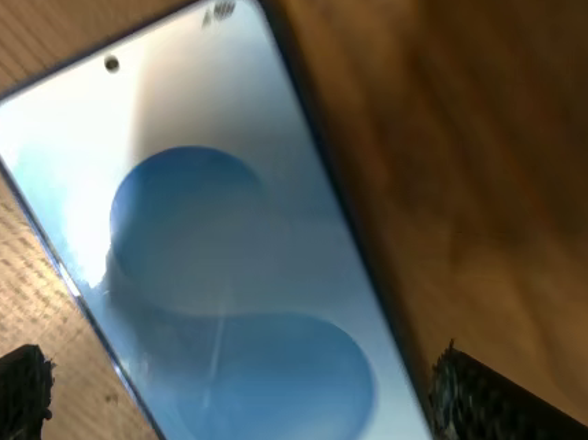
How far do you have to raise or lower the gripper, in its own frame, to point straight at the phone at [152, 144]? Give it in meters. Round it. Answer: 0.04 m up.
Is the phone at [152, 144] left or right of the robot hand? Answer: Left.
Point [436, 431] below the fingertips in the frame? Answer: Yes.
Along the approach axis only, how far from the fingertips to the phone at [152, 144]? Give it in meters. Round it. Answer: 0.04 m.
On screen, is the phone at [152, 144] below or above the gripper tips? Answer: Above.
